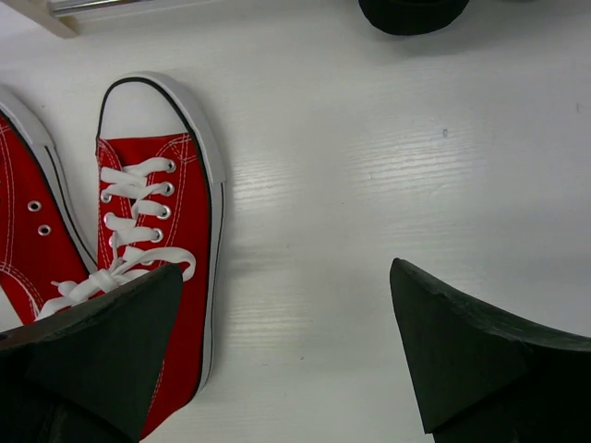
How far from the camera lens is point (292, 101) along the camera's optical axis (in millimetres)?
276

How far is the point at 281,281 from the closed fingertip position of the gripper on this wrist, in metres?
0.137

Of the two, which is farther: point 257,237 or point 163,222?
point 257,237

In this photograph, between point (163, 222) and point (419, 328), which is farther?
point (163, 222)

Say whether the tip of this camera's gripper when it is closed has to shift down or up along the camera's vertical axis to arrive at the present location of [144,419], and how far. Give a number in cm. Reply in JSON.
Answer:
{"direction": "down", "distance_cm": 4.3}

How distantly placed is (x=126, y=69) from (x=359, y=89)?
18.7cm

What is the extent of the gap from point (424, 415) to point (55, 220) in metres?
0.280

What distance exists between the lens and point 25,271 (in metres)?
0.244

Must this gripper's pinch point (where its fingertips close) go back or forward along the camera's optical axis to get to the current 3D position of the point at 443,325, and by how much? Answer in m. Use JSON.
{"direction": "back", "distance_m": 0.053}

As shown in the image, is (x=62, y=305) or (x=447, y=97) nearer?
(x=62, y=305)

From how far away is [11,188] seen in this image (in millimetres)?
264

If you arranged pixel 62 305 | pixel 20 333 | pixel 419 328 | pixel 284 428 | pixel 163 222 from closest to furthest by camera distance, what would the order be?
pixel 20 333 < pixel 419 328 < pixel 62 305 < pixel 163 222 < pixel 284 428

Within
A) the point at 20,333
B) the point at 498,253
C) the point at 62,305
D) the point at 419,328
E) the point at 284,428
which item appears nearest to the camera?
the point at 20,333

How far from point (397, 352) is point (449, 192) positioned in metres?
0.125

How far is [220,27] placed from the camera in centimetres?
28.0

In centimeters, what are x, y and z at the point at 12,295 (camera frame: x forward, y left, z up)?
(26.6, 21.0, -5.3)

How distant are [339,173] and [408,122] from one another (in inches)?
2.45

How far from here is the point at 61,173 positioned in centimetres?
29.8

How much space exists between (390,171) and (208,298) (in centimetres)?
16.1

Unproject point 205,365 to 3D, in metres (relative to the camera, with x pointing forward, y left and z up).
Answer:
(0.266, 0.067, -0.103)

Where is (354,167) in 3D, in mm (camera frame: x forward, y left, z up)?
(273, -42, 42)

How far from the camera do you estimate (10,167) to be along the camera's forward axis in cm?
26.7

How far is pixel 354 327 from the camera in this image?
27.8cm

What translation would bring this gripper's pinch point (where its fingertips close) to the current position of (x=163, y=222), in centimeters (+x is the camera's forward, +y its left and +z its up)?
(8.9, 8.2, 2.0)

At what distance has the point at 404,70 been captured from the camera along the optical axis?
0.265m

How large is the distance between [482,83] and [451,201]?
8.7cm

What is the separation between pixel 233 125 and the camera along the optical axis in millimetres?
283
